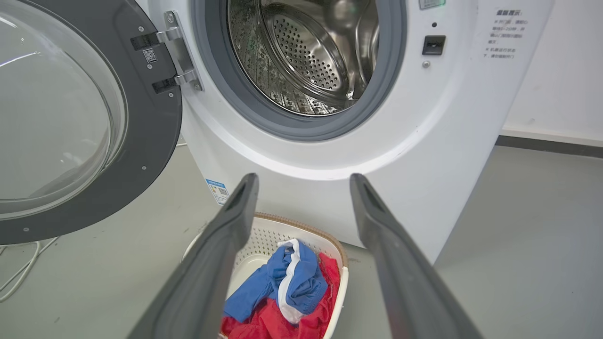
sensor-to-steel drum distance: 72.0 cm
